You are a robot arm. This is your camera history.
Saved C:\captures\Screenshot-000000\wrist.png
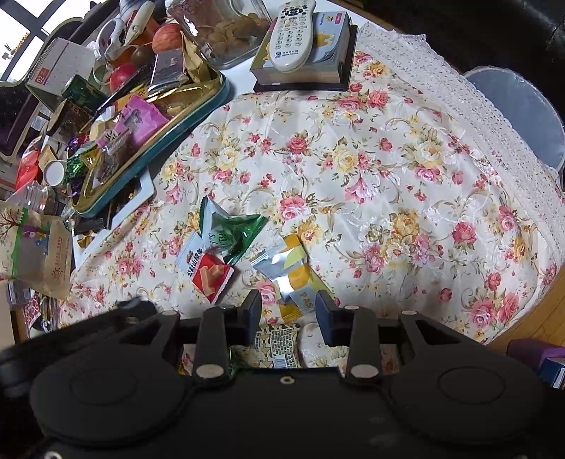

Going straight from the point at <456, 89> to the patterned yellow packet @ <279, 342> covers 342 millimetres.
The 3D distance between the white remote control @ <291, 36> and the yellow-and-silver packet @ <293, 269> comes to 263 millimetres.
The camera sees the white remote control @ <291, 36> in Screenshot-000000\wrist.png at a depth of 246 millimetres.
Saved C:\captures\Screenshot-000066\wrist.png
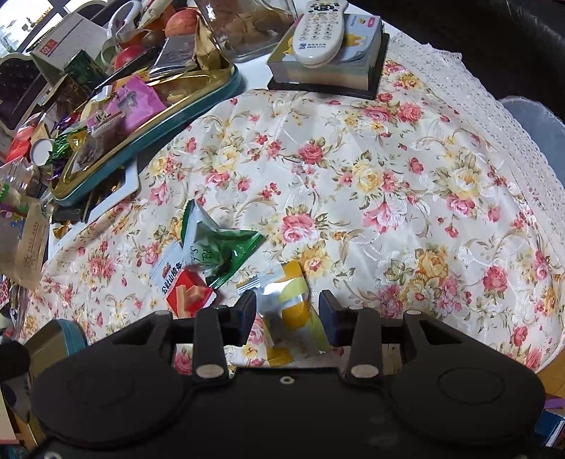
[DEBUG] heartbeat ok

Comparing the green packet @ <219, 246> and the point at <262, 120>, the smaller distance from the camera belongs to the green packet @ <219, 246>.
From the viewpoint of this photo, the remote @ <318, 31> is 208 millimetres away.
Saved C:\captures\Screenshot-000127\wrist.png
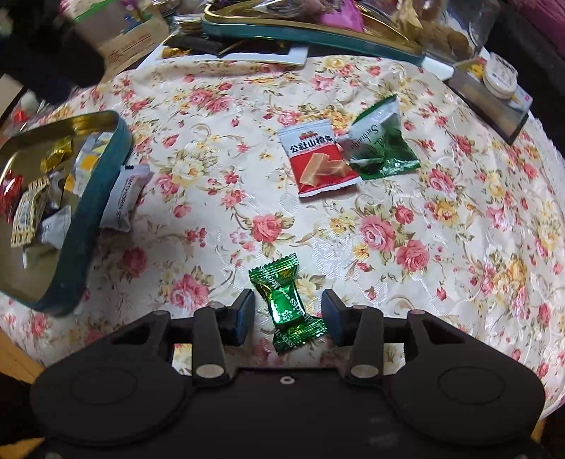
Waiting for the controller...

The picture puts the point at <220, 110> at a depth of 240 millimetres.
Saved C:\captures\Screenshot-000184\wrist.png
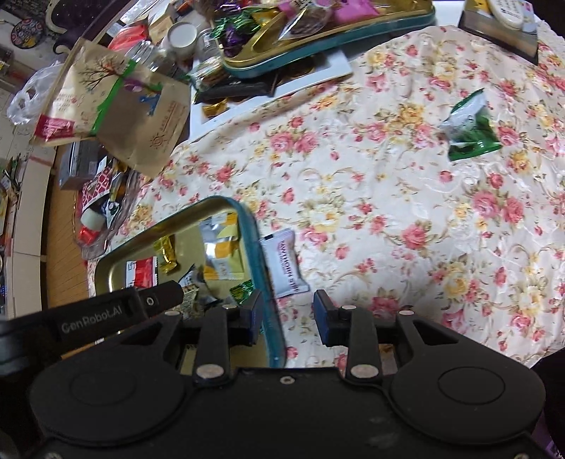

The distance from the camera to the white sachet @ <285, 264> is 251 millimetres.
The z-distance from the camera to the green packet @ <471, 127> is 183 millimetres.
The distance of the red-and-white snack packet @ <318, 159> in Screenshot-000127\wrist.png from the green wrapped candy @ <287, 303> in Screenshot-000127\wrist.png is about 111 millimetres.
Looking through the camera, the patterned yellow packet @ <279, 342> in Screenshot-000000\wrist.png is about 223 millimetres away.
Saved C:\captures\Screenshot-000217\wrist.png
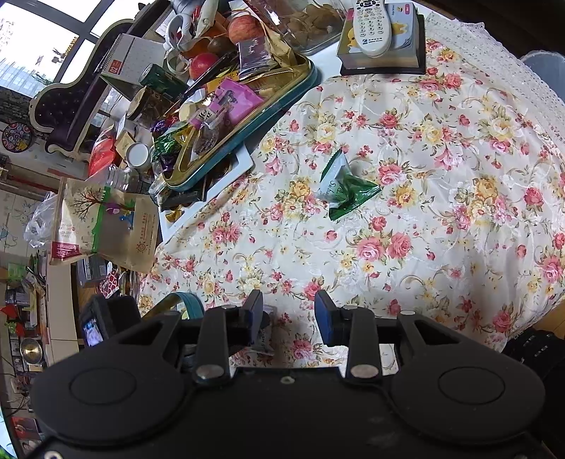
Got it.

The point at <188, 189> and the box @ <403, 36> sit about 393 millimetres from each other.
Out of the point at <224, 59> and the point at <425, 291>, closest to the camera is the point at <425, 291>.
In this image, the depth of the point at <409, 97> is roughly 276 millimetres.
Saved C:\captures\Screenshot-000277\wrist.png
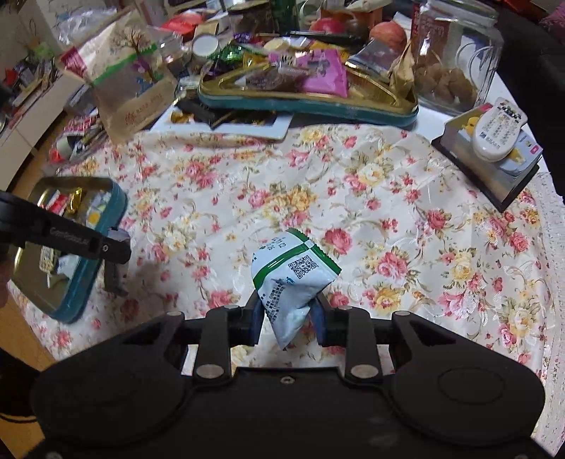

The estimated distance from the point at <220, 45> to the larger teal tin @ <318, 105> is 280 millimetres.
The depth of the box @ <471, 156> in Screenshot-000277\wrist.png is 249 millimetres.
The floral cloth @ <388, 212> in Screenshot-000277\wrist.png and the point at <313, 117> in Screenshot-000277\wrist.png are 160 millimetres apart.
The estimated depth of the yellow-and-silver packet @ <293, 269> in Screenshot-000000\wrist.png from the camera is 238 millimetres.
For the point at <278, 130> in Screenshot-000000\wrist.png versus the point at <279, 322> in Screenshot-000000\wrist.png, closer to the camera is the point at <279, 322> in Screenshot-000000\wrist.png.
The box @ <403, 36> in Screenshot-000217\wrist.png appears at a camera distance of 251 millimetres.
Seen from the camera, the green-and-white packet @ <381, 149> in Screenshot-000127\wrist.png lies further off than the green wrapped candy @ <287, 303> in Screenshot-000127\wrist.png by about 26 millimetres.
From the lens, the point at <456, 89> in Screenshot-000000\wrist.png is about 234 millimetres away.
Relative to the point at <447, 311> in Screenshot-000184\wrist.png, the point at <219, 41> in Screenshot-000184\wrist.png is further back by 78 millimetres.
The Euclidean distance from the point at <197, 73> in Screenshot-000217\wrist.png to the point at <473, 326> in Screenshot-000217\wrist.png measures 611 millimetres.
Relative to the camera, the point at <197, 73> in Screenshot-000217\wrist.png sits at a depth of 450 millimetres.
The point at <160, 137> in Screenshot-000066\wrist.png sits 273 millimetres from the camera.
